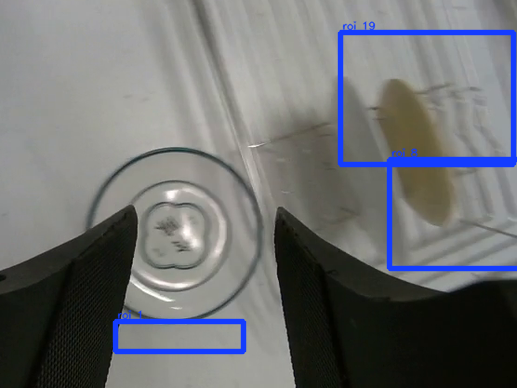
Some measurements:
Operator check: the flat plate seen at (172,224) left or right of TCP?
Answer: left
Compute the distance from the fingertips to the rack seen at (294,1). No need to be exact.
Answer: approximately 37 cm
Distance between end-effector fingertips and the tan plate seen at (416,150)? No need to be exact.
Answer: approximately 23 cm
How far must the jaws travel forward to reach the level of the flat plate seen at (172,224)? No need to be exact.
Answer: approximately 12 cm
